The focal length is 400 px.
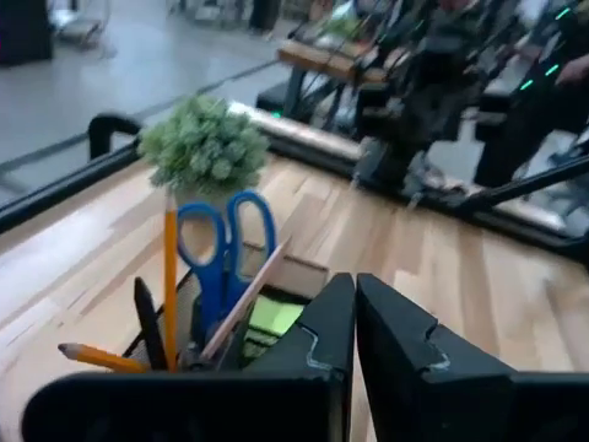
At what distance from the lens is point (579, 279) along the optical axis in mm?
599

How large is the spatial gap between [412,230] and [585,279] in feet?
0.972

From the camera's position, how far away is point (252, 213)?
561 millimetres

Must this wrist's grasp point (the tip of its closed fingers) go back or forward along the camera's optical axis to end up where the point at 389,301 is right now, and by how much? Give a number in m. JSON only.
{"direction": "back", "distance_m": 0.025}

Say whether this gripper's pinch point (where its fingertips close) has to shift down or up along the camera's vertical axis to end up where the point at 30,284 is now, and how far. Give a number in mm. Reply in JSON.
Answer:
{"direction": "down", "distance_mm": 39}

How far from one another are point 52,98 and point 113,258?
9.283 feet

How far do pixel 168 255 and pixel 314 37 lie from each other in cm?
205.0

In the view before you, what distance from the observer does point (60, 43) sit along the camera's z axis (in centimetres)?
363.0

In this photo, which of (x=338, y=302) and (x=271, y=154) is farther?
(x=271, y=154)

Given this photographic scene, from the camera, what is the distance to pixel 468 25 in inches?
18.83

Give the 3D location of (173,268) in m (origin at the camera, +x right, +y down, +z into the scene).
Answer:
(-0.078, 0.031, 0.265)

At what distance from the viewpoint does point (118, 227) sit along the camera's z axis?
0.480 meters

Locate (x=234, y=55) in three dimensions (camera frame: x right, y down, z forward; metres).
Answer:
(-0.665, -1.865, 4.560)

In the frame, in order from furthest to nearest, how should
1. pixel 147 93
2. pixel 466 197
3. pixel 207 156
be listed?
1. pixel 147 93
2. pixel 466 197
3. pixel 207 156

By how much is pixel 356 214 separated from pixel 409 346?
565 millimetres

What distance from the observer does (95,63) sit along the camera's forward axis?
3.450 metres

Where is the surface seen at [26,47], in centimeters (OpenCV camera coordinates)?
(-195.6, -127.1, 305.4)

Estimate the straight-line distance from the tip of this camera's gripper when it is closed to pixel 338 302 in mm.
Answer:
27

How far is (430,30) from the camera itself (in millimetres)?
478

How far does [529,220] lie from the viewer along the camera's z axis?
695 millimetres

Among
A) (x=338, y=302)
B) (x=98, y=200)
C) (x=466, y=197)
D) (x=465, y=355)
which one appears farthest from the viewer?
(x=466, y=197)

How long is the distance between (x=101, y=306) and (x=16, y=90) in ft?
9.911

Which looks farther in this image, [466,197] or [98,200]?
[466,197]

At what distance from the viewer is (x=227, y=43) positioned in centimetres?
491.1

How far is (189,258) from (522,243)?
59.2 cm

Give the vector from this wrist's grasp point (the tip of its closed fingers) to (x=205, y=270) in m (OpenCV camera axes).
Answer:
(-0.082, 0.016, 0.182)
